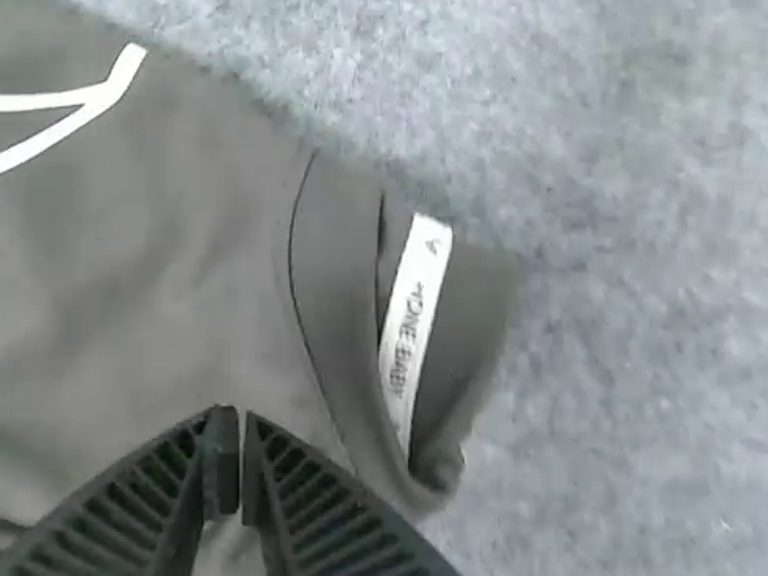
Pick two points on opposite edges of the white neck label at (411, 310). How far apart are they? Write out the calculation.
Physical size ~ 5.4 cm
Edges: (390, 422), (430, 217)
Apparent size = sqrt((430 - 390)**2 + (422 - 217)**2) = 209 px
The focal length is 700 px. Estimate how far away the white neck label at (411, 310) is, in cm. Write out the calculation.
Distance from the camera = focal length * physical size / apparent size = 700 * 5.4 / 209 = 18.1 cm
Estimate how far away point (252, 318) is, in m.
0.175
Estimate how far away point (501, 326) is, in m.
0.192
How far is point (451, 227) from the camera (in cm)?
19.1
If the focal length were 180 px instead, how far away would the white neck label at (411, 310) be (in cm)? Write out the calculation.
Distance from the camera = focal length * physical size / apparent size = 180 * 5.4 / 209 = 4.7 cm
